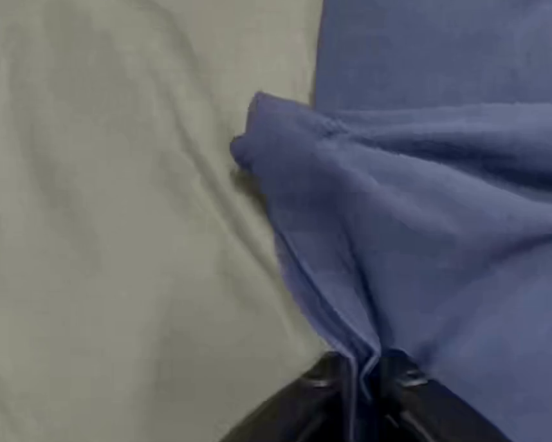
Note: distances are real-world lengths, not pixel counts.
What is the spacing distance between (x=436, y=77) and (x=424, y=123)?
4.7 centimetres

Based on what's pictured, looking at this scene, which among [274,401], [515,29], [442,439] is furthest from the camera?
[515,29]

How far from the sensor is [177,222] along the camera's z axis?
0.140m

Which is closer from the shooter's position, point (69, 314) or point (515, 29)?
point (69, 314)

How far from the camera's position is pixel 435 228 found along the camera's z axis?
0.425ft

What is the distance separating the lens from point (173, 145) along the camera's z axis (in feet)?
0.510

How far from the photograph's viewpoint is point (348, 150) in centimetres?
14.3

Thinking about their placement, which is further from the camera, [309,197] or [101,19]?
[101,19]

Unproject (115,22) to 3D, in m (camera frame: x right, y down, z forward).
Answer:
(-0.115, -0.128, 0.213)

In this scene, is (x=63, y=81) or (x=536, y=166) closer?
(x=536, y=166)

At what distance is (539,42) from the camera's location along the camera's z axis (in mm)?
159

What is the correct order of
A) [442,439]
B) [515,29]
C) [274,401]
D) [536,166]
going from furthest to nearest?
[515,29] → [536,166] → [274,401] → [442,439]

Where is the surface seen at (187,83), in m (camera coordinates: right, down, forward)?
(-0.045, -0.065, 0.169)

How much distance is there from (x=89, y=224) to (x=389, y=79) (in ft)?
0.524

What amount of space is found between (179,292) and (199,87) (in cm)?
9.5

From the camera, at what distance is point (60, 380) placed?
127mm

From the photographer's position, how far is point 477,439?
0.083 m

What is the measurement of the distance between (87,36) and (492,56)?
0.853 ft

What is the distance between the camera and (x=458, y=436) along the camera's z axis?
0.274 ft

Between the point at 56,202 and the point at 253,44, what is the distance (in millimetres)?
124

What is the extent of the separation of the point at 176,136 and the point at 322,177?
2.64 inches

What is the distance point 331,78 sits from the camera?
0.166m

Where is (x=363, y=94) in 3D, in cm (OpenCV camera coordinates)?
(4.2, -6.3, 17.0)
